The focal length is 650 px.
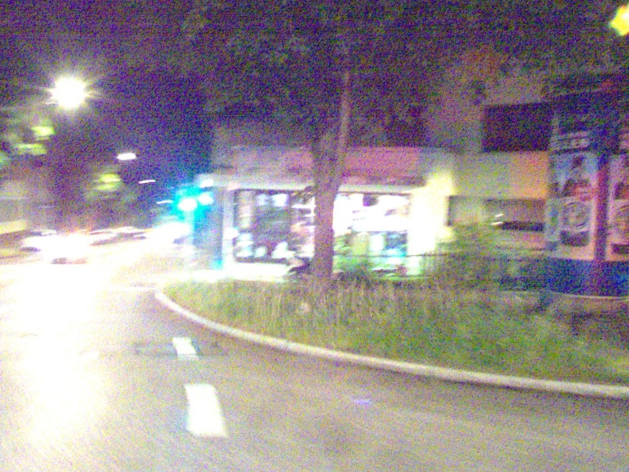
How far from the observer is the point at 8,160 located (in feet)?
99.5

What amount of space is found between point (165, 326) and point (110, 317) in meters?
1.68

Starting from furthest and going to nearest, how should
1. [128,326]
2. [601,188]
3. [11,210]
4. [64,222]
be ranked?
[64,222], [11,210], [601,188], [128,326]

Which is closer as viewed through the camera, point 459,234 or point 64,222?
point 459,234

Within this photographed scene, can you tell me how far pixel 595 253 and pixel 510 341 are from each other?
5.82 m

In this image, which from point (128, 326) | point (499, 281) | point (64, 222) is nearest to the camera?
point (128, 326)

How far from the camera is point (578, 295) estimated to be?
12.6 meters

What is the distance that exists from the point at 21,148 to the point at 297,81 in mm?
23333

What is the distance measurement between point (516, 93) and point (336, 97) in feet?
31.0

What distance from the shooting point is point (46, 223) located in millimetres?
58382

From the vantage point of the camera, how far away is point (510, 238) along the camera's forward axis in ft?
63.4

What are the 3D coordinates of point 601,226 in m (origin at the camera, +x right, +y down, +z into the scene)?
(4.88, -0.16, 12.45)

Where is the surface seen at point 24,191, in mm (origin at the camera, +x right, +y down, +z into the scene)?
(-23437, -3468, 49874)

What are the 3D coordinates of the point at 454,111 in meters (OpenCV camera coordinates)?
(3.98, -3.55, 20.10)

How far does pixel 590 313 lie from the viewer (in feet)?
40.9

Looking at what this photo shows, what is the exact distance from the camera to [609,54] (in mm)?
9288

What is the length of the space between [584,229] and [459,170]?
7.70 metres

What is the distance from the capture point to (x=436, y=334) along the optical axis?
8.11 metres

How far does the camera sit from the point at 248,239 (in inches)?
774

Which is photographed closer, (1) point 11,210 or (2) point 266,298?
(2) point 266,298

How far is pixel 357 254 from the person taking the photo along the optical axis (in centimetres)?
1780

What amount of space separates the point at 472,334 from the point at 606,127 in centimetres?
668

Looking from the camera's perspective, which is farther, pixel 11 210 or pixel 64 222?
pixel 64 222
